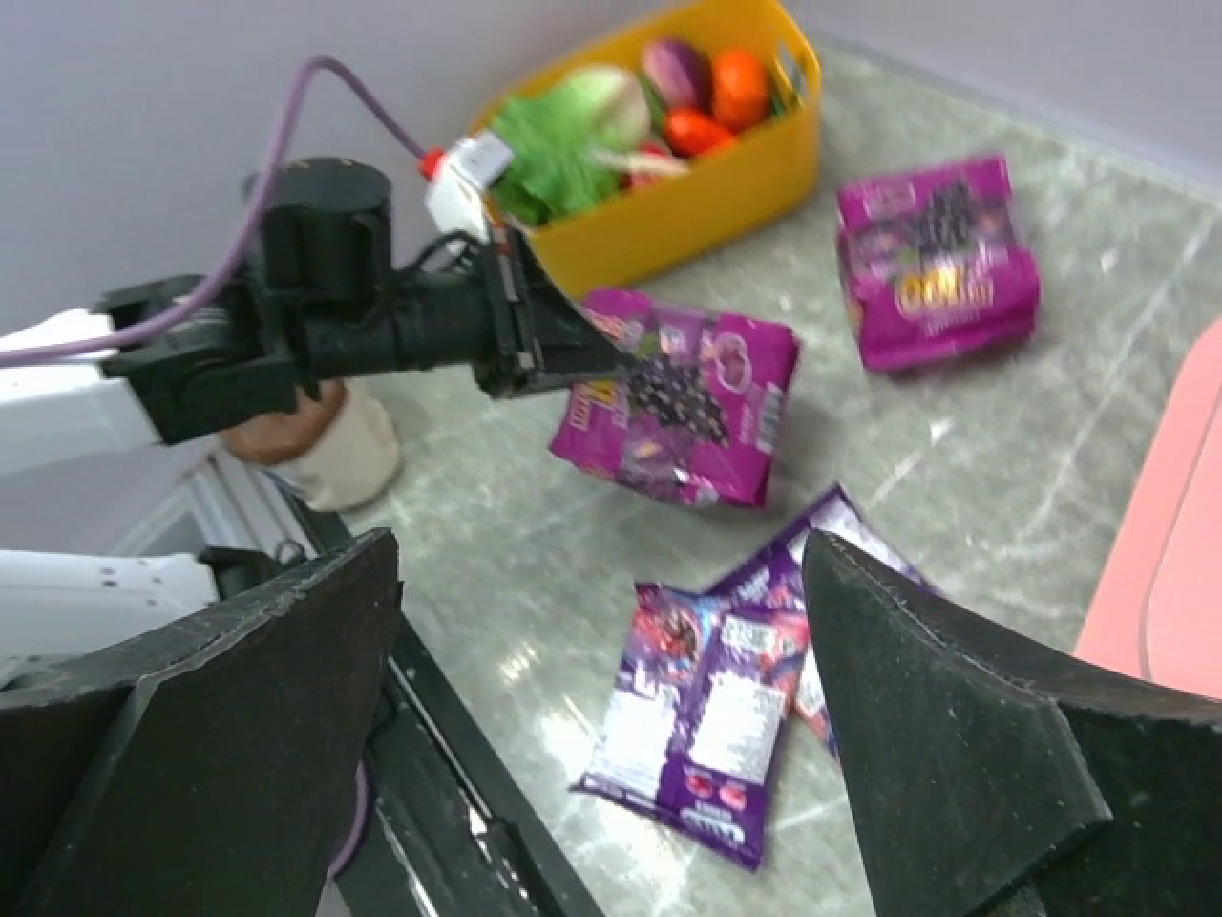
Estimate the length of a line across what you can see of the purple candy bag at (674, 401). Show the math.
Actual size ≈ 13.2 cm
Edge pixels: (594, 383), (780, 426)
Size in the image = √((780 - 594)² + (426 - 383)²) = 191 px
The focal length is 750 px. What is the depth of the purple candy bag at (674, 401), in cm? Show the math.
Depth = focal length · actual size / size in the image = 750 · 13.2 / 191 = 51.8 cm
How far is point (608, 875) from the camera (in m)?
0.512
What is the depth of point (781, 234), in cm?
70.4
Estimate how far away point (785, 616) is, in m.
0.520
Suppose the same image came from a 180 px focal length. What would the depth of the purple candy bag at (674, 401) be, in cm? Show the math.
Depth = focal length · actual size / size in the image = 180 · 13.2 / 191 = 12.4 cm
